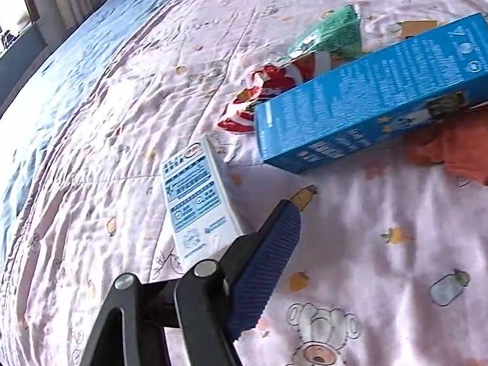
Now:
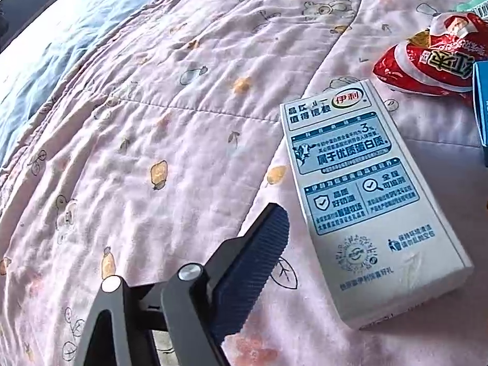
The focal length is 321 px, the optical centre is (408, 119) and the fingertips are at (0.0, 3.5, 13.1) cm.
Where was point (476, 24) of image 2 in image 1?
[269, 73]
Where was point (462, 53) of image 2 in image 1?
[262, 97]
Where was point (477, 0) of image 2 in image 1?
[299, 41]
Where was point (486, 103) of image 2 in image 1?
[261, 133]
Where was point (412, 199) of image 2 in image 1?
[218, 203]
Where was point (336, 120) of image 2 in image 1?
[185, 166]
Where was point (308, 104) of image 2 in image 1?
[173, 160]
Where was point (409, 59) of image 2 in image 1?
[235, 111]
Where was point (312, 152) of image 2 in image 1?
[174, 188]
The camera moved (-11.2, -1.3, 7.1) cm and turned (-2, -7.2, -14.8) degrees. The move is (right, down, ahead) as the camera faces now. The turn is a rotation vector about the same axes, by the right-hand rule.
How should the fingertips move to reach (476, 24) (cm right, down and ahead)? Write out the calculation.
Match in image 1: (269, 73)
Lens distortion: too large to triangulate
Depth ≈ 19.0 cm
Right of the camera ≈ 4.2 cm
Down from the camera ≈ -5.9 cm
From the fingertips = (right, down, depth) − fingertips = (4.2, -5.9, 19.0) − (0.0, 3.5, 13.1) = (4.2, -9.4, 5.9) cm
Between the fingers? no
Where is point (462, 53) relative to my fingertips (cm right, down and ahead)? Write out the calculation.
Match in image 1: (262, 97)
Lens distortion: too large to triangulate
Depth ≈ 18.7 cm
Right of the camera ≈ 3.3 cm
Down from the camera ≈ -4.0 cm
From the fingertips = (right, down, depth) − fingertips = (3.3, -4.0, 18.7) − (0.0, 3.5, 13.1) = (3.3, -7.5, 5.6) cm
Between the fingers? no
